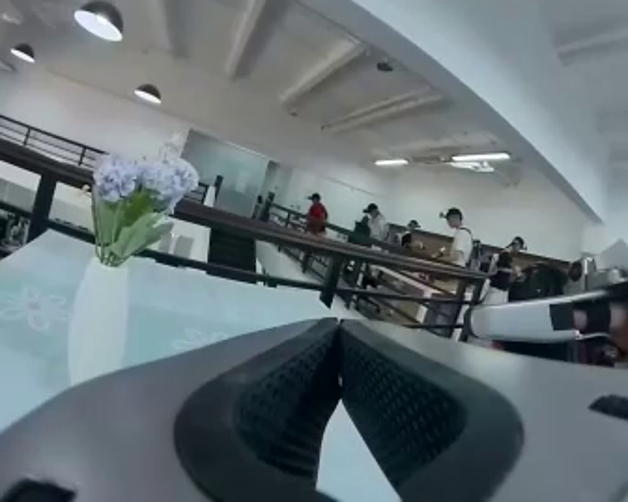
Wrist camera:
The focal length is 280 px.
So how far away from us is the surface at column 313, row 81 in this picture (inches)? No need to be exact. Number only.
166
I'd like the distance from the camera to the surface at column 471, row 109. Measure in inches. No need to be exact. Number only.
67
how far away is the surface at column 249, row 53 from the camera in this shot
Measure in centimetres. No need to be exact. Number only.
408
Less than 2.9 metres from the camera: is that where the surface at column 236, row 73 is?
no
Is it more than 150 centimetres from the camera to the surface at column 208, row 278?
no
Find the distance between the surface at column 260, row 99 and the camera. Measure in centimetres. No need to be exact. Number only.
515
